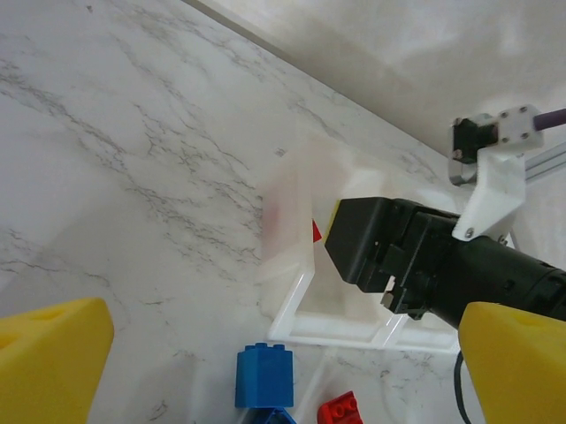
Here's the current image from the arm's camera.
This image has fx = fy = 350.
1. Depth to the blue brick at (263, 371), please.
24.5 cm
2. Any idea how wide the blue brick at (263, 371) is?
4.2 cm
